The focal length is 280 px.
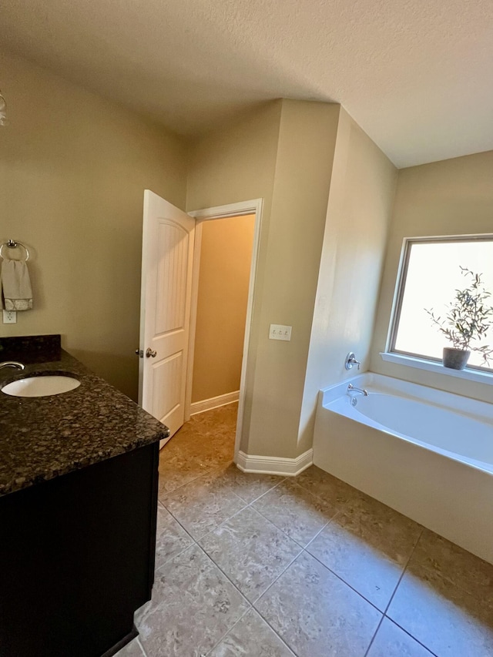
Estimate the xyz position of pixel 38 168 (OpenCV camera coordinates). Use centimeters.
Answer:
(-125, -96, 168)

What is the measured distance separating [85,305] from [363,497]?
2.39 meters

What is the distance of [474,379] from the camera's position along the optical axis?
7.62 ft

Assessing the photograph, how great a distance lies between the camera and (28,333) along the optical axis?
5.82 ft

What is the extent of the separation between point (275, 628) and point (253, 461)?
999 millimetres

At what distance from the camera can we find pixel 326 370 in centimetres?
229

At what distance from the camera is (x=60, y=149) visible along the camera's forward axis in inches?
69.0

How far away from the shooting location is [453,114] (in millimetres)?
1798

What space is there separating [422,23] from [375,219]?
140cm

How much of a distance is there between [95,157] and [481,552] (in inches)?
134

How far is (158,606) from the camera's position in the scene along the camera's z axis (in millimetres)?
1219

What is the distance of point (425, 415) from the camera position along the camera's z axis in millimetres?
2473

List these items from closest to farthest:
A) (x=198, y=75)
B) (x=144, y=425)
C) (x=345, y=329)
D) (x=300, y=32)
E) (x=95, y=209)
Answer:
(x=144, y=425), (x=300, y=32), (x=198, y=75), (x=95, y=209), (x=345, y=329)

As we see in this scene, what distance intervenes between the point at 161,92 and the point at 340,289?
5.97 feet

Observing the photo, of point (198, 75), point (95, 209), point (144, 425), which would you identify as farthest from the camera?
point (95, 209)

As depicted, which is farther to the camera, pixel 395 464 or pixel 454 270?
pixel 454 270

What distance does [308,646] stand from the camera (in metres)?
1.13

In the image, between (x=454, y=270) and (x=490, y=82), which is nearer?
(x=490, y=82)

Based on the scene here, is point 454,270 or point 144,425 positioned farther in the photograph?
point 454,270

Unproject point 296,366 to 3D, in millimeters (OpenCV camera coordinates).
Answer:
(358, 272, 2029)

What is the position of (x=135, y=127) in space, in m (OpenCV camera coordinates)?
(-0.82, -1.48, 2.07)

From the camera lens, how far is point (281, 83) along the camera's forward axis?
5.43 ft

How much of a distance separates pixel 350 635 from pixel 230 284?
8.74ft
